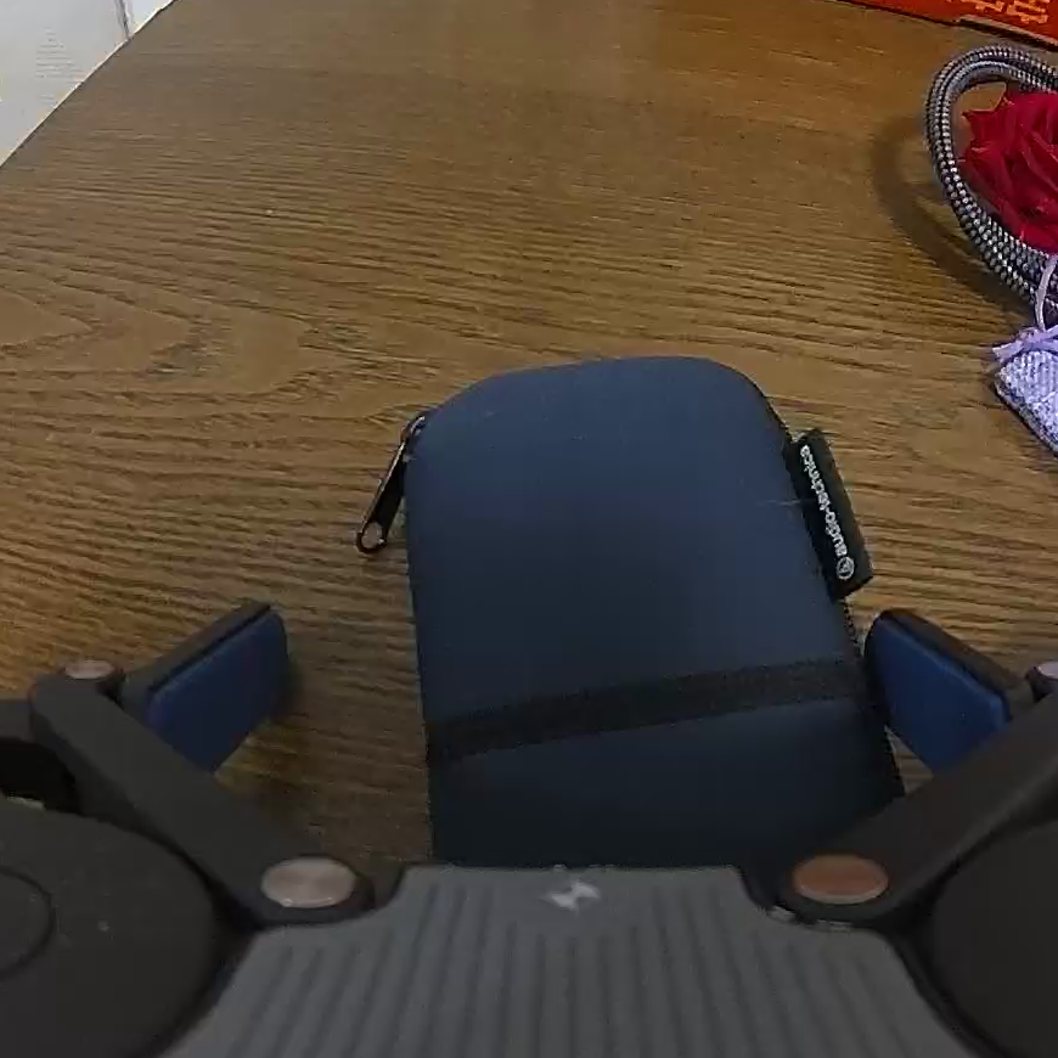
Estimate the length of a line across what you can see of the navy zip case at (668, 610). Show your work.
Actual size ≈ 7.2 cm
Edge pixels: (414, 653), (868, 578)
Size in pixels = √((868 - 414)² + (653 - 578)²) = 460 px
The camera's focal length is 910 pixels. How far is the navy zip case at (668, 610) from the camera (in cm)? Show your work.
Depth = focal length · actual size / size in pixels = 910 · 7.2 / 460 = 14.2 cm
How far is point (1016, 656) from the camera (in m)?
0.16
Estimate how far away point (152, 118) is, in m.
0.27
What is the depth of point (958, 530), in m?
0.18
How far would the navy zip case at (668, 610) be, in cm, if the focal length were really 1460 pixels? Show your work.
Depth = focal length · actual size / size in pixels = 1460 · 7.2 / 460 = 22.9 cm
